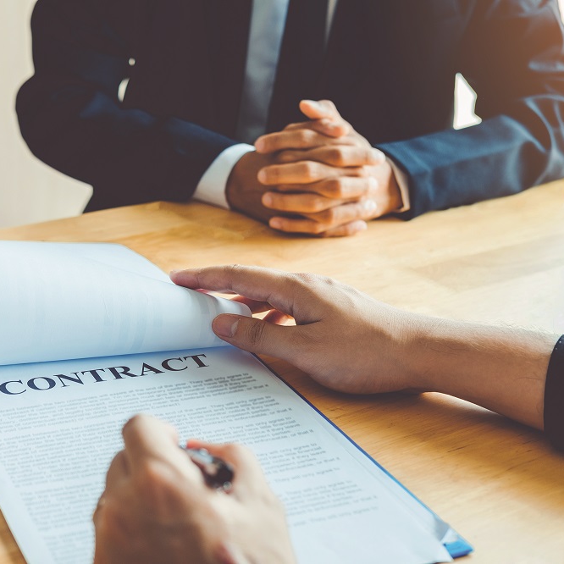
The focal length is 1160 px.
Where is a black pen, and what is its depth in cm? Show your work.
Pixel: (212, 468)
Edges: (183, 446), (231, 486)
Apparent size = √((231 - 183)² + (486 - 446)²) = 62 px
True size ≈ 2.8 cm
Distance from the camera = focal length × true size / apparent size = 1160 × 2.8 / 62 = 52.4 cm
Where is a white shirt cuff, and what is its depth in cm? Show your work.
Pixel: (220, 175)
Edges: (203, 201), (240, 143)
Apparent size = √((240 - 203)² + (201 - 143)²) = 69 px
True size ≈ 5.8 cm
Distance from the camera = focal length × true size / apparent size = 1160 × 5.8 / 69 = 97.5 cm
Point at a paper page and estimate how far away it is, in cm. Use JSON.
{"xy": [198, 398], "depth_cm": 66.2}
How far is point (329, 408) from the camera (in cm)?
67.4
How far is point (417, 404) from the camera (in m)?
0.68
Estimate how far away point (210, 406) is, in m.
0.65
